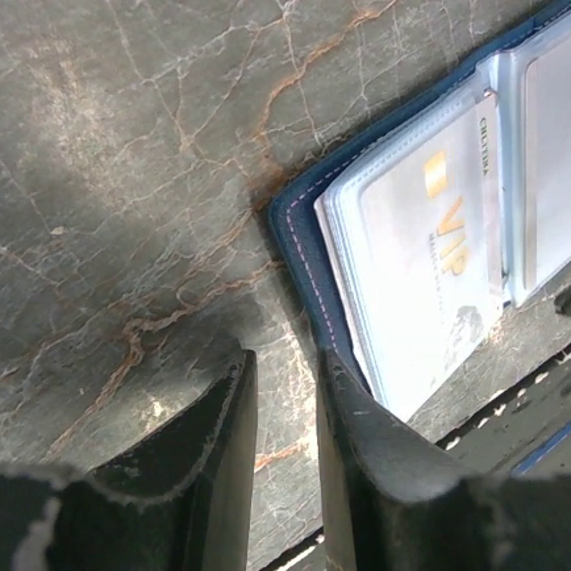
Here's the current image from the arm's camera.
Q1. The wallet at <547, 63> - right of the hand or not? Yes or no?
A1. yes

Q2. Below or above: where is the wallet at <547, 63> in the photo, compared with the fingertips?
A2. In the photo, the wallet at <547, 63> is above the fingertips.

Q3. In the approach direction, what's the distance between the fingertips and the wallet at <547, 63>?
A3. Looking down the gripper's axis, the fingertips are behind the wallet at <547, 63> by 0.076 m.

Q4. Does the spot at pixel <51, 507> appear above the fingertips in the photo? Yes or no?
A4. No.

